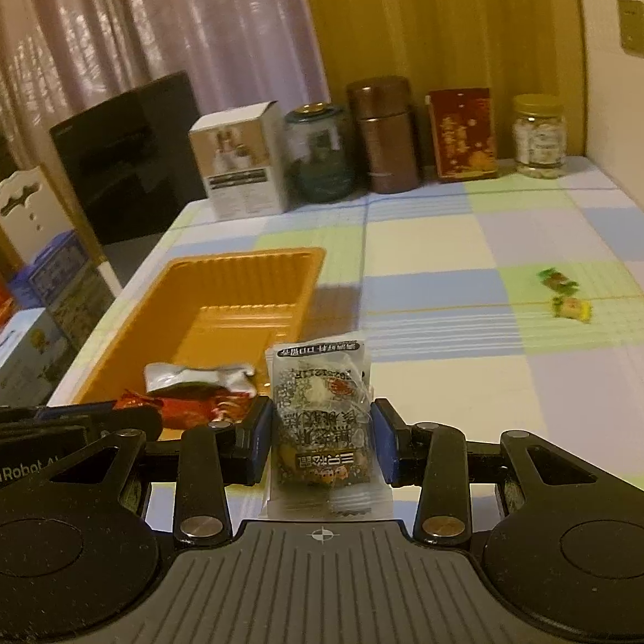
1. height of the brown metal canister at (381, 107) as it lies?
7.3 inches
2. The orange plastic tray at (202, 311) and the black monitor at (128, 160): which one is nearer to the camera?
the orange plastic tray
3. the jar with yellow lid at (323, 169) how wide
4.0 inches
